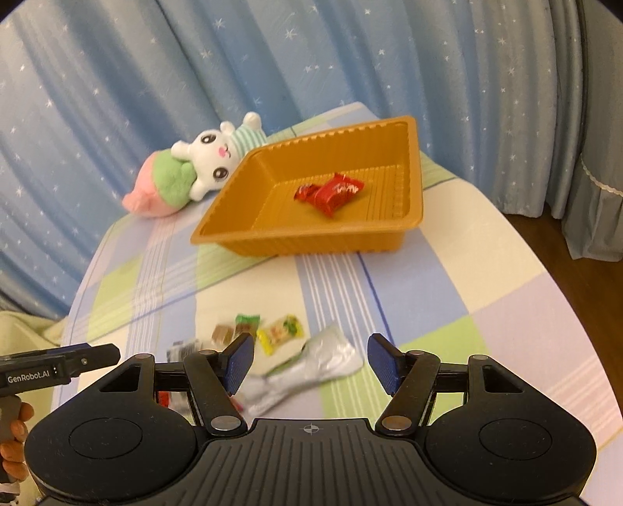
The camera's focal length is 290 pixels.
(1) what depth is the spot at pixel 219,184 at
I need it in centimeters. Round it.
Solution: The camera is 52 cm from the spot at pixel 219,184.
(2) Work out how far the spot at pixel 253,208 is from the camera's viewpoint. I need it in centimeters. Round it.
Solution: 43 cm, roughly.
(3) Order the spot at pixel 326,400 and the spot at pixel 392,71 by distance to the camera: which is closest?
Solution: It's the spot at pixel 326,400.
